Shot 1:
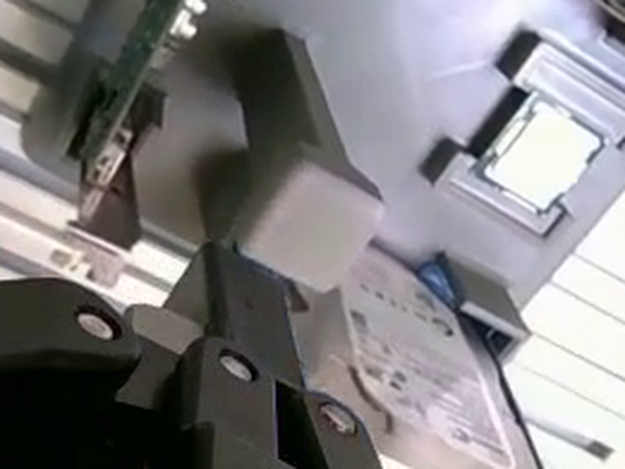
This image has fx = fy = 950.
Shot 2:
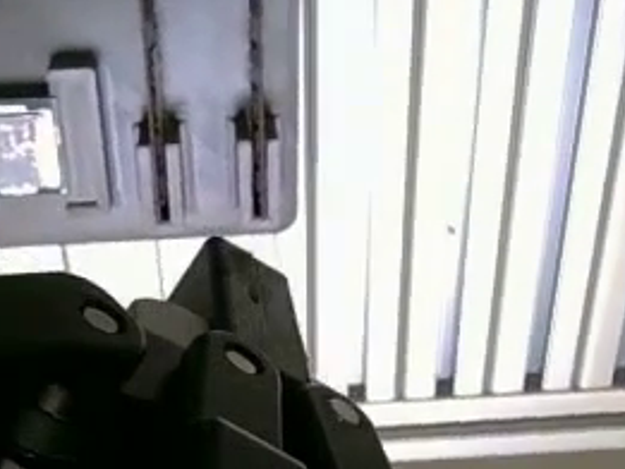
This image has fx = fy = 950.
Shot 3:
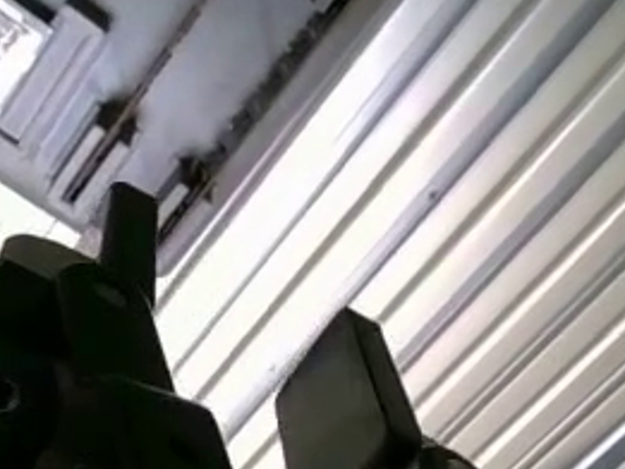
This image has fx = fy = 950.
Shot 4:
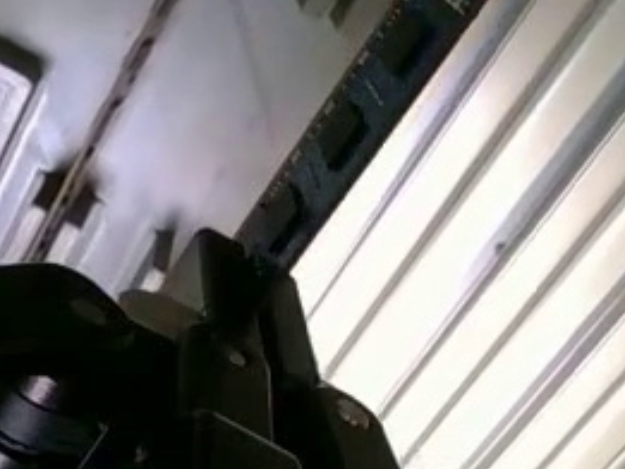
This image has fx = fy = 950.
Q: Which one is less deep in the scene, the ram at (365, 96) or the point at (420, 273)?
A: Of the ram at (365, 96) and the point at (420, 273), the shallower in depth is the ram at (365, 96).
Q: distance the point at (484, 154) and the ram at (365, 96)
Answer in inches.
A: Measured point to point, the point at (484, 154) and the ram at (365, 96) are 5.3 inches apart.
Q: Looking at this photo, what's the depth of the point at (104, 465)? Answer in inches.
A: The point at (104, 465) sits 4.1 inches from the camera.
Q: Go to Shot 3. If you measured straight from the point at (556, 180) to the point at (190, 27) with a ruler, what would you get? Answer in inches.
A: Measured in 3D, the distance from the point at (556, 180) to the point at (190, 27) is 6.0 inches.
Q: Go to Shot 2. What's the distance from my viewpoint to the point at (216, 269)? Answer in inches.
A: The distance from the camera to the point at (216, 269) is 5.9 inches.
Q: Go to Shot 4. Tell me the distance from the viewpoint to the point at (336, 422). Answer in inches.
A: Relative to the camera, the point at (336, 422) sits at a depth of 4.6 inches.
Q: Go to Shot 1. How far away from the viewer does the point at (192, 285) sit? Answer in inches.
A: From the lens, the point at (192, 285) is about 5.9 inches away.
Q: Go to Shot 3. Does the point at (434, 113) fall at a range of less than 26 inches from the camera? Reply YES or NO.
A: YES
